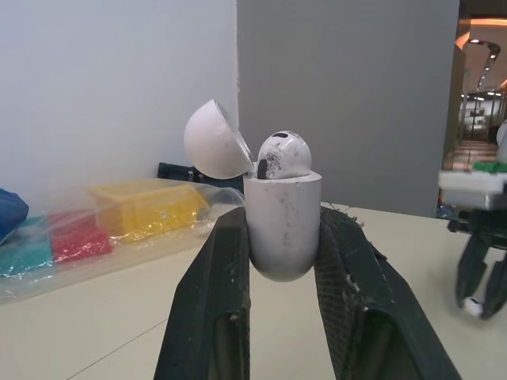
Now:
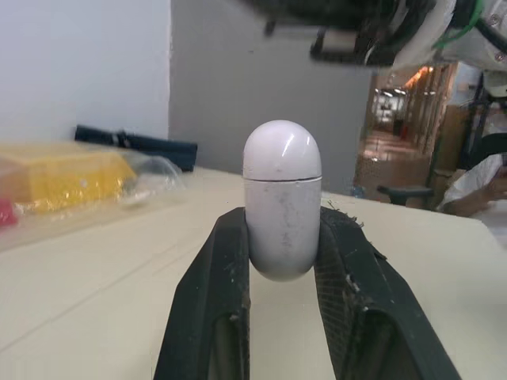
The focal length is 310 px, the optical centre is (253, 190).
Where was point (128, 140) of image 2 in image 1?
[202, 174]
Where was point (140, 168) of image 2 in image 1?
[212, 199]
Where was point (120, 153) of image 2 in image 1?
[194, 186]
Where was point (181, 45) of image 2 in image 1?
[246, 82]
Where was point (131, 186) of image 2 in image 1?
[203, 216]
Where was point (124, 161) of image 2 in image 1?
[198, 194]
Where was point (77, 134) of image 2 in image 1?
[159, 171]
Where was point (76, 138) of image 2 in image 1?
[158, 176]
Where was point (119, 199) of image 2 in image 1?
[193, 228]
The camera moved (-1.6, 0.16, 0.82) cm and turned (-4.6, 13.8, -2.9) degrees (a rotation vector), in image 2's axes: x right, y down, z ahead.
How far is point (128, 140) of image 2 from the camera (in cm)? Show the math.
In image 1: (202, 174)
Lens distortion: small
Without the rotation = (202, 174) rotated by (4.6, -13.8, 2.9) degrees = (121, 142)
Disparity in x = 121 − 128 = -7 px, too small to triangulate
Depth ≈ 63.0 cm
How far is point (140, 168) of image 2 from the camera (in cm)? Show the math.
In image 1: (212, 199)
Lens distortion: small
Without the rotation = (212, 199) rotated by (4.6, -13.8, 2.9) degrees = (132, 170)
Disparity in x = 132 − 140 = -8 px, too small to triangulate
Depth ≈ 52.3 cm
